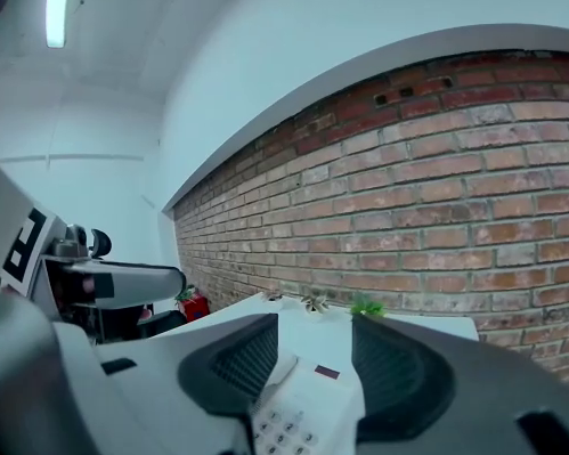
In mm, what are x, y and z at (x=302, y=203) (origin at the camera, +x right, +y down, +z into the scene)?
(62, -84, 597)

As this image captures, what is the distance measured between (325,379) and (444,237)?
0.392 metres

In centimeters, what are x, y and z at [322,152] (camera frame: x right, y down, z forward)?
(11.7, -24.7, 52.7)

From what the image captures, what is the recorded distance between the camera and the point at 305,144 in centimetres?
57.0

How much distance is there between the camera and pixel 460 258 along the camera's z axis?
27.6 cm

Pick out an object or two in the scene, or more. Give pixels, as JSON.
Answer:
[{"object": "phone", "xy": [292, 425]}]

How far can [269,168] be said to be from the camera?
704 millimetres

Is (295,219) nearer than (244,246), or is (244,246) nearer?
(295,219)

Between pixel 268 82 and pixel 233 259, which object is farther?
pixel 233 259

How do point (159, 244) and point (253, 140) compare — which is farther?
point (159, 244)

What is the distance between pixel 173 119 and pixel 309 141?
1661 millimetres

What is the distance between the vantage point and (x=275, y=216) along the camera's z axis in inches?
27.51

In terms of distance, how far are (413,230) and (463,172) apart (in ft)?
0.622

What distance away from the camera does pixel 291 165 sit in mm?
620

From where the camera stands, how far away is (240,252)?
911 millimetres

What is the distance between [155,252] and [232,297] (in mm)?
1430

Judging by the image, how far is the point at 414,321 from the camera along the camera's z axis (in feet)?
1.085

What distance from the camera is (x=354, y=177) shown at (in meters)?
0.458
